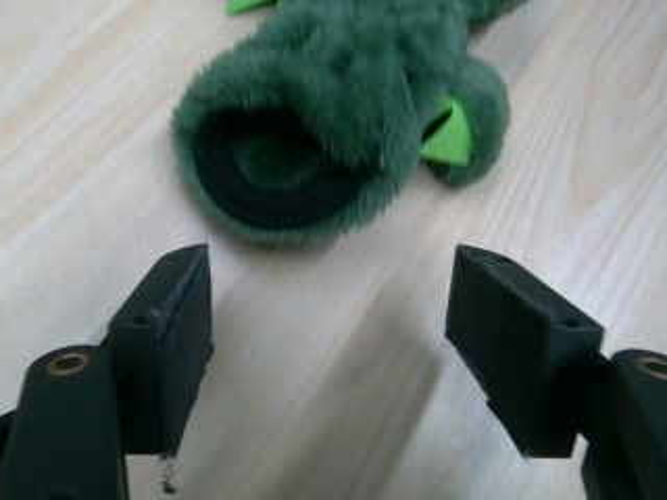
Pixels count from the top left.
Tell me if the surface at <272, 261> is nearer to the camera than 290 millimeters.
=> yes
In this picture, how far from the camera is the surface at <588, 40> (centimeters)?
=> around 16.9 centimeters
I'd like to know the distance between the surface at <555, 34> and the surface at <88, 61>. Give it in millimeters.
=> around 160 millimeters
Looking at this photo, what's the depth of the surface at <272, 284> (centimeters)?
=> around 11.6 centimeters
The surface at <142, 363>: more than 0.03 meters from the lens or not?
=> yes
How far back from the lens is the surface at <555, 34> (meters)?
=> around 0.169 meters
